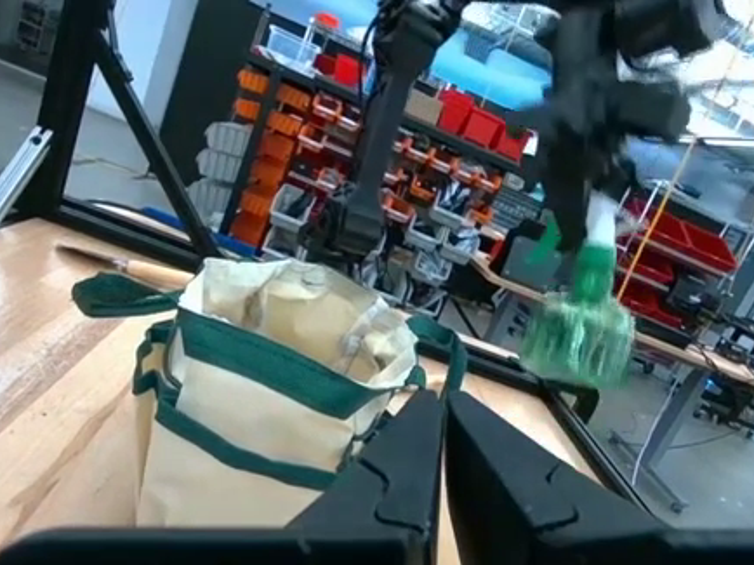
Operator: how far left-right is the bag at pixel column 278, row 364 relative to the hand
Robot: 58 mm left, approximately.
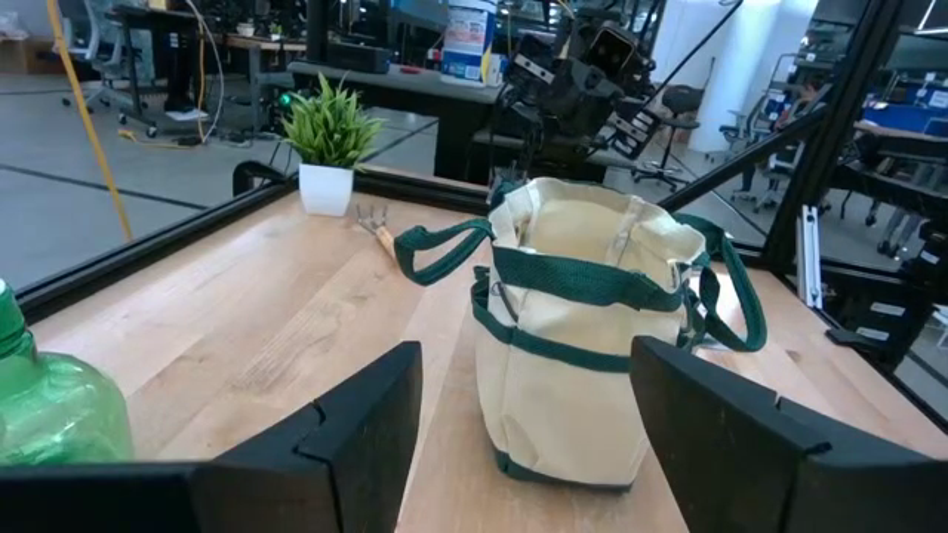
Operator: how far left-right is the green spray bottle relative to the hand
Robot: 188 mm left, approximately.
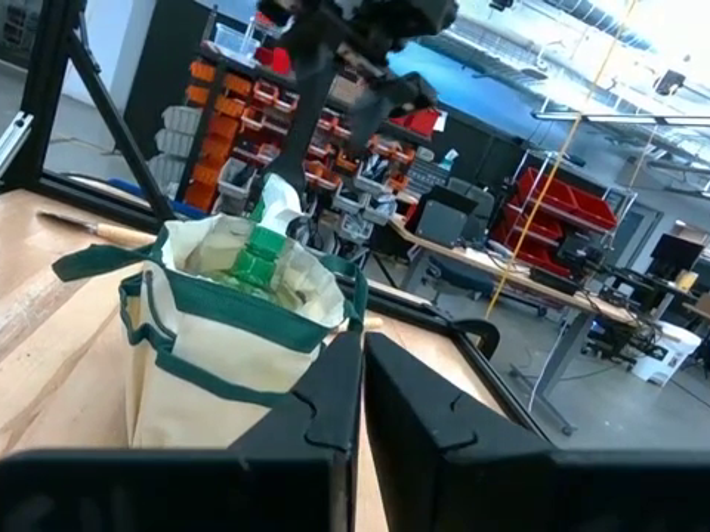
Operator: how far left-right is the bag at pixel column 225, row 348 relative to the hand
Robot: 55 mm left, approximately.
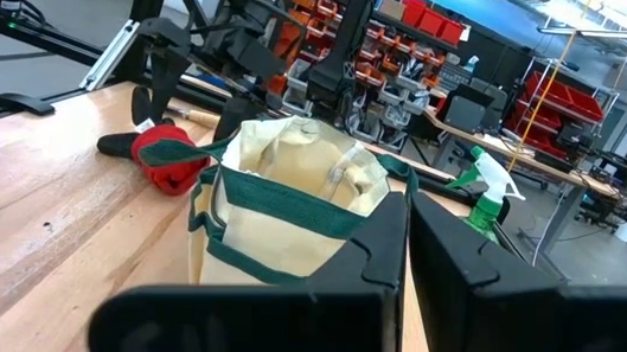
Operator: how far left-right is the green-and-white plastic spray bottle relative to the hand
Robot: 144 mm right, approximately.
